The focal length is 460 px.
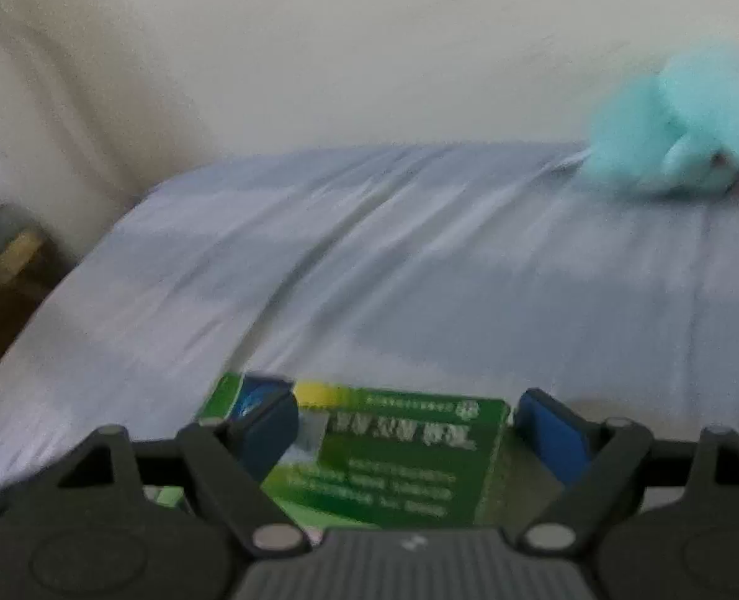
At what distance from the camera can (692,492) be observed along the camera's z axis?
57 mm

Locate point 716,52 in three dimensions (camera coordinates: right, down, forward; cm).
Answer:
(15.2, -11.2, 14.3)

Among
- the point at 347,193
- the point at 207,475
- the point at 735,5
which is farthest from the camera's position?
the point at 347,193

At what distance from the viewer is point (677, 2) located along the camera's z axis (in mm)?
139

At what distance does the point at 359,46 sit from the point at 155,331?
0.22m

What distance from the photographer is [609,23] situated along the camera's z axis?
16.6 centimetres

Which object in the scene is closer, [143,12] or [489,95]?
[489,95]

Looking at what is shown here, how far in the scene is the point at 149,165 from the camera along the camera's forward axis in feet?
1.66

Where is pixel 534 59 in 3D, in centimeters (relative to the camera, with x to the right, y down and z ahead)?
(8.1, -12.2, 20.3)

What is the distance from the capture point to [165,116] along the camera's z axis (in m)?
0.41

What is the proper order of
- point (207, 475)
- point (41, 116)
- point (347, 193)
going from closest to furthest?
point (207, 475), point (347, 193), point (41, 116)

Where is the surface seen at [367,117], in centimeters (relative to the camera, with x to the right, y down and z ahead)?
(-0.3, -12.0, 29.1)

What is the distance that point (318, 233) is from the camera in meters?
0.27

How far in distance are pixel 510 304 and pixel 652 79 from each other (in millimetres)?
132

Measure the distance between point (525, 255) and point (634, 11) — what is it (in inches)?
5.03

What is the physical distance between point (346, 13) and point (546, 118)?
0.13 metres

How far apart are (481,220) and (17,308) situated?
718 mm

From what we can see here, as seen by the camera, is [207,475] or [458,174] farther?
[458,174]

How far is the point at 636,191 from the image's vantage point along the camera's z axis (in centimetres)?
19.2

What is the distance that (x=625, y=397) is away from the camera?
0.13 metres

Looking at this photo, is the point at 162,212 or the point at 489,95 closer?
the point at 489,95

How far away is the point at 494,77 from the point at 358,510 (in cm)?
21.8

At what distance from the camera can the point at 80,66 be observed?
426 mm
